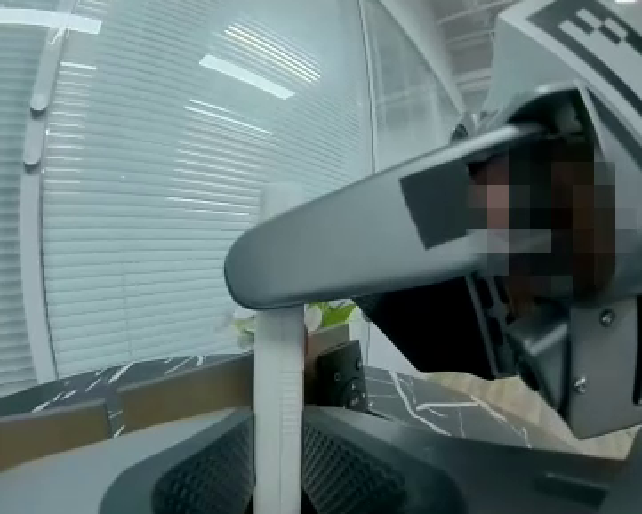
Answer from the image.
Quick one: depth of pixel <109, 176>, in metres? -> 0.401
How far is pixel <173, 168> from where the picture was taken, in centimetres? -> 50.2
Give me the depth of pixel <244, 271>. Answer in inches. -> 3.2
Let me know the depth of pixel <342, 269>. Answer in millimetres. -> 71
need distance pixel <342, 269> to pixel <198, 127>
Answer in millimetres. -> 622
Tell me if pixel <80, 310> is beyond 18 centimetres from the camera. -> yep
